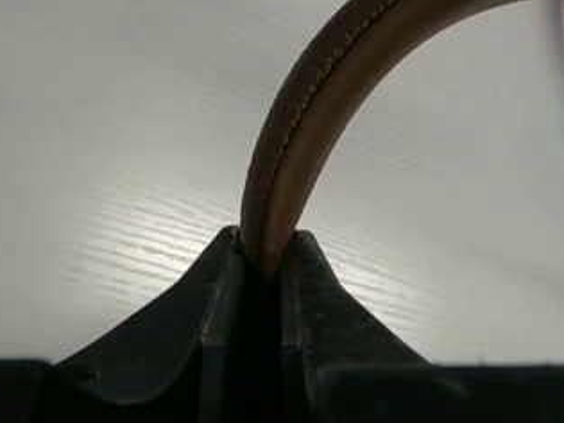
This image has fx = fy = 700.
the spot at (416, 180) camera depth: 14.1 inches.
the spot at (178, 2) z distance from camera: 13.0 inches.
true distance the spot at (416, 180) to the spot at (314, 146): 9.6 inches.
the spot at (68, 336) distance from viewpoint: 10.7 inches.
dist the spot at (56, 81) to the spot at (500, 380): 11.4 inches.
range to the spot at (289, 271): 4.6 inches.
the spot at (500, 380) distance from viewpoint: 1.3 inches.
